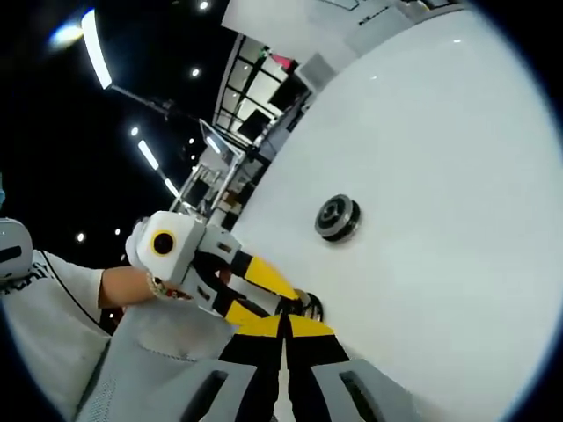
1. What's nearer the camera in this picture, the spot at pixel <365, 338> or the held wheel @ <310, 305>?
The spot at pixel <365, 338> is closer to the camera.
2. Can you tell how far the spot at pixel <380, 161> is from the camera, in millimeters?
163 mm or so.
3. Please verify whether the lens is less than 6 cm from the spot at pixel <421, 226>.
no
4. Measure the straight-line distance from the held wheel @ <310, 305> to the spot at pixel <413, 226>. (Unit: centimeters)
9.1 cm or so.
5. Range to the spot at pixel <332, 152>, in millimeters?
276 mm.
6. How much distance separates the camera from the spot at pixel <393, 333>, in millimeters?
It's about 76 mm away.
